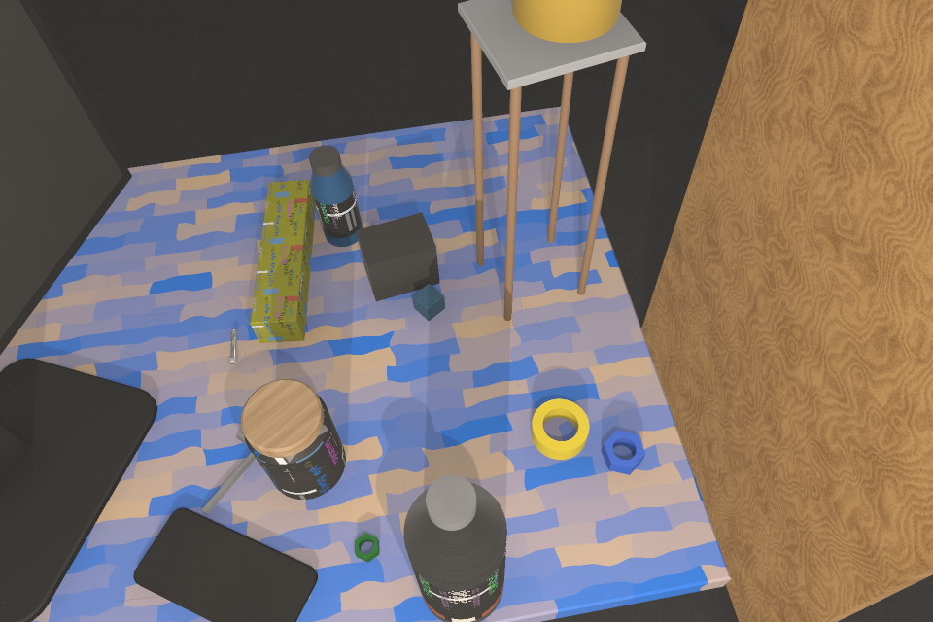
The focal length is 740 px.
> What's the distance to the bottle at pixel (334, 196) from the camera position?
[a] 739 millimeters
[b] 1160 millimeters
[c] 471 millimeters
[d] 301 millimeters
[a] 739 millimeters
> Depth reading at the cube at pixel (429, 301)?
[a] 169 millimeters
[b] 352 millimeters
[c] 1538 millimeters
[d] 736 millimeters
[d] 736 millimeters
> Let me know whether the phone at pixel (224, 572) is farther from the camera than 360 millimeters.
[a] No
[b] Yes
[b] Yes
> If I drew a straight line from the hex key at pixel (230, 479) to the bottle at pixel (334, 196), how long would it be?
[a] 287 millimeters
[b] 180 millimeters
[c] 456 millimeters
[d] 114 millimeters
[a] 287 millimeters
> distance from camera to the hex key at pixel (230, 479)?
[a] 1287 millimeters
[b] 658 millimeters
[b] 658 millimeters
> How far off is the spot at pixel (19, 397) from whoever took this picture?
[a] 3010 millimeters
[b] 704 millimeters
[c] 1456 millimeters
[b] 704 millimeters
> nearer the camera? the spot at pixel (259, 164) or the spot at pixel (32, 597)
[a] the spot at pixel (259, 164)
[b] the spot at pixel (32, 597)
[b] the spot at pixel (32, 597)
